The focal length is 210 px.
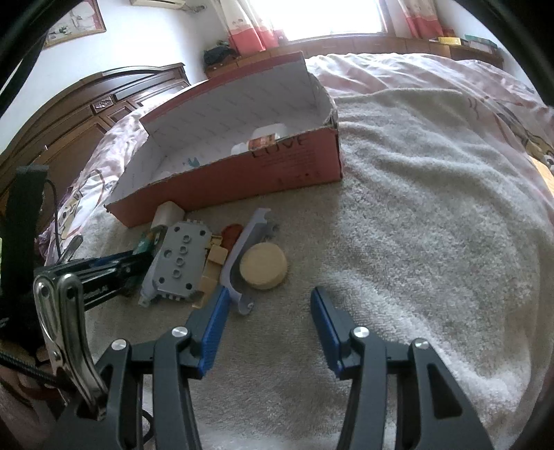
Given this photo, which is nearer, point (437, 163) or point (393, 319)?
point (393, 319)

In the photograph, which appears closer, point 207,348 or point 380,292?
point 207,348

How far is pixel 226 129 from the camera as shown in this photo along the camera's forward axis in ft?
0.96

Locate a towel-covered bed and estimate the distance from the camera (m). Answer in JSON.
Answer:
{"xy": [416, 207], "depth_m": 0.130}

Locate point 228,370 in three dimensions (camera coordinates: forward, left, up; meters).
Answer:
(0.113, 0.025, -0.084)

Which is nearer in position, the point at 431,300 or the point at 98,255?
the point at 431,300

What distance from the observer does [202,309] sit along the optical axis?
9.3 cm

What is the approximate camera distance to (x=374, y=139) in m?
0.18

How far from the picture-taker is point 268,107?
26.1 cm

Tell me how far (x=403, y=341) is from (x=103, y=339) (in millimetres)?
268

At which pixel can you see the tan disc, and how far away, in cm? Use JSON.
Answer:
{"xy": [264, 265], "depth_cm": 13.5}

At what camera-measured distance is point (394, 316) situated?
0.10 meters

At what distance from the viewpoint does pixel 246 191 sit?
0.18 meters

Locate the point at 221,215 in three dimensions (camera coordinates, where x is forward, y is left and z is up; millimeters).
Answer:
(190, 43, 20)

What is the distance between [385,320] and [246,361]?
8.6 cm

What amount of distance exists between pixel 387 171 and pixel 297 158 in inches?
3.19

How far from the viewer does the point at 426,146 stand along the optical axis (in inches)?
6.13

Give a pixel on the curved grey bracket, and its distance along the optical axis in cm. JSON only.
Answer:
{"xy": [233, 258], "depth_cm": 14.0}

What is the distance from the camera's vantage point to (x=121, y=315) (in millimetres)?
167

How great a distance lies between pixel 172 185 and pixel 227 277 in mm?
104
